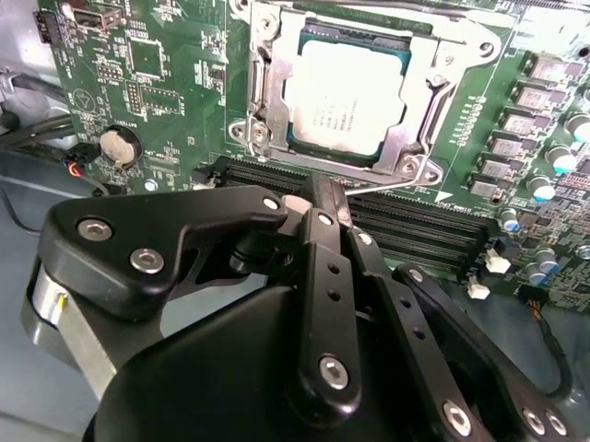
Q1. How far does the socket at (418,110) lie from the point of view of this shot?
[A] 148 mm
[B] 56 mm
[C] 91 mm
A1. A

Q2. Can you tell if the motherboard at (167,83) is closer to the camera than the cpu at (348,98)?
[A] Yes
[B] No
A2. B

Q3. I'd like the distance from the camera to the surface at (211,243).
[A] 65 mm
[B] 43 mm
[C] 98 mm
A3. C

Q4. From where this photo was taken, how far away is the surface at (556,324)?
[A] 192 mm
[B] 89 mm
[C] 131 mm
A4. A

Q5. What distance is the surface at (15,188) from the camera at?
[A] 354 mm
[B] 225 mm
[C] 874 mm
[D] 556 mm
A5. B

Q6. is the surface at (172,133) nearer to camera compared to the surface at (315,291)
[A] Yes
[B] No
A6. B

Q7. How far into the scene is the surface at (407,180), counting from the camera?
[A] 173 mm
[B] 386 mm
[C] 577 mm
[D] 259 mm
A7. A

